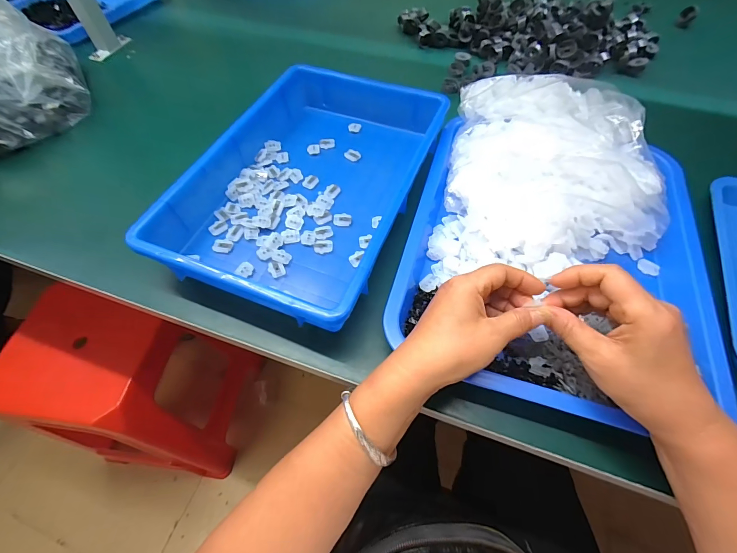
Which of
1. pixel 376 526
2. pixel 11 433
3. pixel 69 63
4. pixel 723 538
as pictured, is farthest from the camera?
pixel 11 433

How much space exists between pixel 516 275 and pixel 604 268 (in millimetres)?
62

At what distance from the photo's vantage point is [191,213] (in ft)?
1.376

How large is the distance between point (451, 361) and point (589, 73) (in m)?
0.641

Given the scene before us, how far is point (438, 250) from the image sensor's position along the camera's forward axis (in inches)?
15.75

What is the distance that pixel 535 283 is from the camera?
0.298 meters

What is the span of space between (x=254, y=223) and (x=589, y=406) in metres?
0.389

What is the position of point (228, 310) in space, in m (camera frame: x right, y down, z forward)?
(-0.153, 0.038, 0.384)

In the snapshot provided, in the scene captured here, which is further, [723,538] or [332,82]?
[332,82]

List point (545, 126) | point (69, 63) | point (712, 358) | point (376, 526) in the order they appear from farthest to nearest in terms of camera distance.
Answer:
point (69, 63), point (545, 126), point (376, 526), point (712, 358)

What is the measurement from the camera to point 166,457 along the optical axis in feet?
2.529

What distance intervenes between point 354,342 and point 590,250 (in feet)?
0.935

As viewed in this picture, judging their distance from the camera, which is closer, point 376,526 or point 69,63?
point 376,526

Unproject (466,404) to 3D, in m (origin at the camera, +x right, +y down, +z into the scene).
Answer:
(0.092, 0.119, 0.328)

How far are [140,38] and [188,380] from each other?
0.861m

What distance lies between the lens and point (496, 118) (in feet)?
1.586

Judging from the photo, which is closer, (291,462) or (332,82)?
(291,462)

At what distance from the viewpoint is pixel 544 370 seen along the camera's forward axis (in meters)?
0.324

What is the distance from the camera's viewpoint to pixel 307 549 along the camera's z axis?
0.249 metres

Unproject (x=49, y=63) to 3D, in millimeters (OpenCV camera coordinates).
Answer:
(-505, -337, 556)

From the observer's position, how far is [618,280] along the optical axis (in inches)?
10.03

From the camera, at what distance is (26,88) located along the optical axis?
506 mm

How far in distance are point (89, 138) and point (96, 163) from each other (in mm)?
43
